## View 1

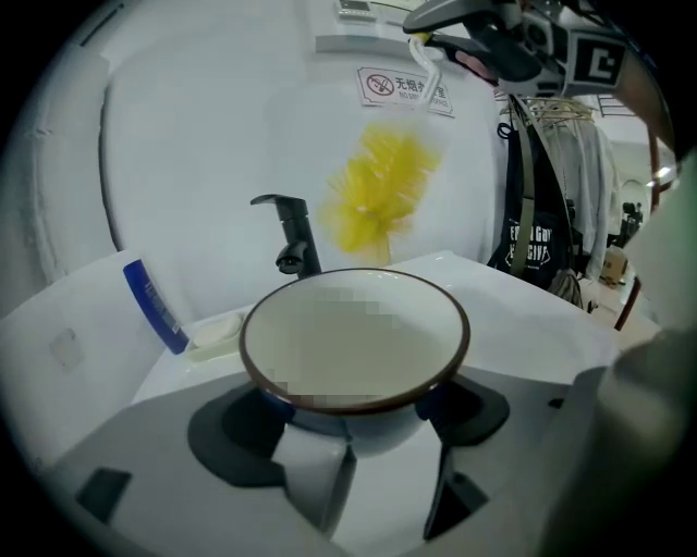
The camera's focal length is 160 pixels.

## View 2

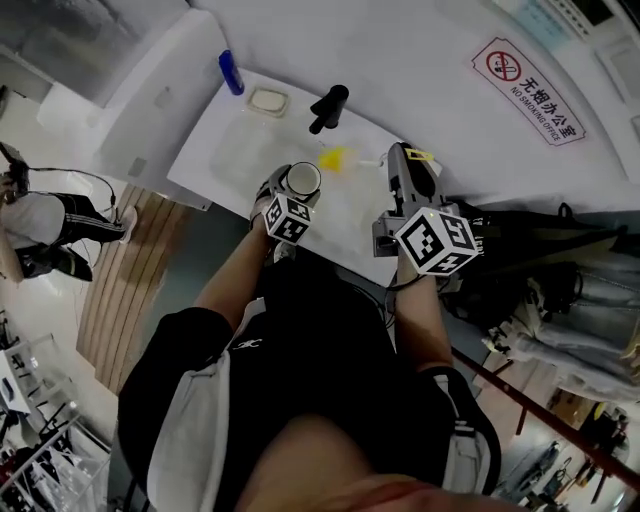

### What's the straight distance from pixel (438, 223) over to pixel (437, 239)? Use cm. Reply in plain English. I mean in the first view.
About 4cm, straight-line.

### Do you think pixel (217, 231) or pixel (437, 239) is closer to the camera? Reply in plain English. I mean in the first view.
Pixel (217, 231).

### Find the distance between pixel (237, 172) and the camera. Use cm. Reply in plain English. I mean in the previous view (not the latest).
The depth is 25cm.

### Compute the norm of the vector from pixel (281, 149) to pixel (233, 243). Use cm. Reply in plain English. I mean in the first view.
approx 21cm

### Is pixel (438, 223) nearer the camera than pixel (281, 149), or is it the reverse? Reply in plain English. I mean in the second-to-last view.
Going with pixel (281, 149).

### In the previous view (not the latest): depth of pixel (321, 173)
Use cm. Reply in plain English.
About 29cm from the camera.

